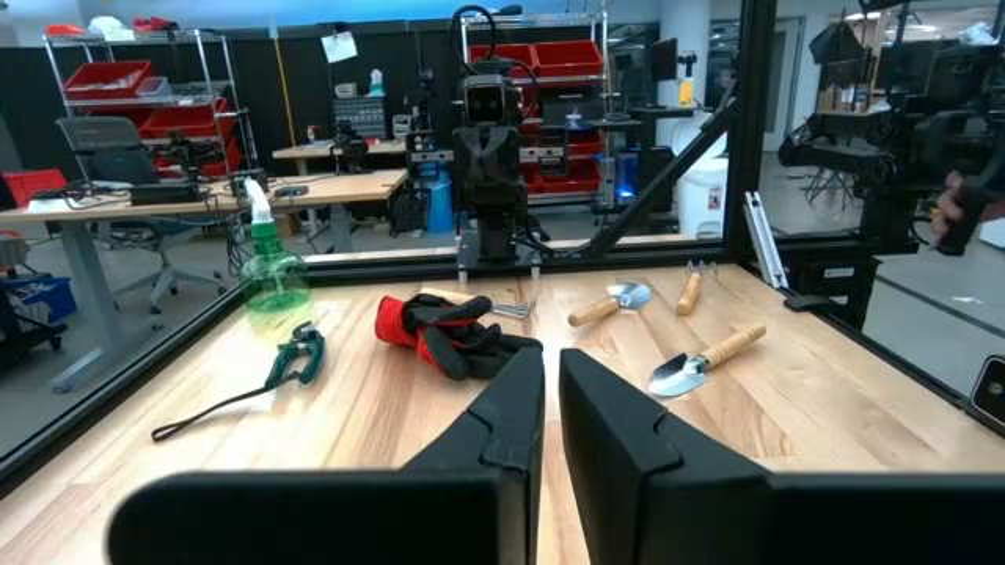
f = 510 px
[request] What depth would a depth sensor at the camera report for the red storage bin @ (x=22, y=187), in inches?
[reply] 83.5
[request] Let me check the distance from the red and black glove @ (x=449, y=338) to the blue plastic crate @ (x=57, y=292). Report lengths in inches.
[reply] 135.2
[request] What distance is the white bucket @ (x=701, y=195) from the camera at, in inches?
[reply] 149.9
